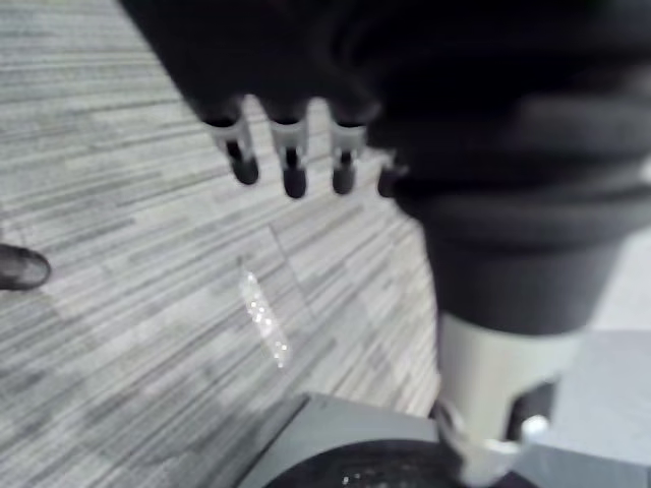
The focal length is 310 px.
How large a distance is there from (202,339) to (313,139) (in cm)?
67.3

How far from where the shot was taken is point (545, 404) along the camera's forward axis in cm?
7.5

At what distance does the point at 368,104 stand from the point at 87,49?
0.750 m

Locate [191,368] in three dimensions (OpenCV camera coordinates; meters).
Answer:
(-0.279, 0.232, 0.610)

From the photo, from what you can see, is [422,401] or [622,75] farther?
[422,401]

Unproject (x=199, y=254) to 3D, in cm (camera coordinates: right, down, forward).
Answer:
(-28.2, 0.7, 65.6)

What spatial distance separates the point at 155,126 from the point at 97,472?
0.623 meters

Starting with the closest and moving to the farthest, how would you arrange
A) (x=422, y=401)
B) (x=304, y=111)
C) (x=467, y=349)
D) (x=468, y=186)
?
(x=468, y=186), (x=467, y=349), (x=304, y=111), (x=422, y=401)

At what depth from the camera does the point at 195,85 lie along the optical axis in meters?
0.083

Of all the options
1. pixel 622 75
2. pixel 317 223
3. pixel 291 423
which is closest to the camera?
pixel 622 75

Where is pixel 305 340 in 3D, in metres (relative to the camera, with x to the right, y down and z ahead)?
(-0.073, 0.240, 0.832)

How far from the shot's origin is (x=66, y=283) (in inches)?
19.38

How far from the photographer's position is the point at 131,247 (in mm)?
568

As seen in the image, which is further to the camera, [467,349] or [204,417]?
[204,417]

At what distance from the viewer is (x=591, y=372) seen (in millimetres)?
1164

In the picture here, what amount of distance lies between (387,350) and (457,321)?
1077mm

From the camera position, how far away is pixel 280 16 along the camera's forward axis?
0.184 ft

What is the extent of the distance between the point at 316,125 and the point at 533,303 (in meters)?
1.033

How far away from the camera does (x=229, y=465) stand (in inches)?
25.01

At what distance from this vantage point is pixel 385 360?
1.078m

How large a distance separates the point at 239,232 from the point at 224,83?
680mm

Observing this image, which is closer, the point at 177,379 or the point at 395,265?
the point at 177,379

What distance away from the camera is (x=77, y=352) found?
48.9 centimetres
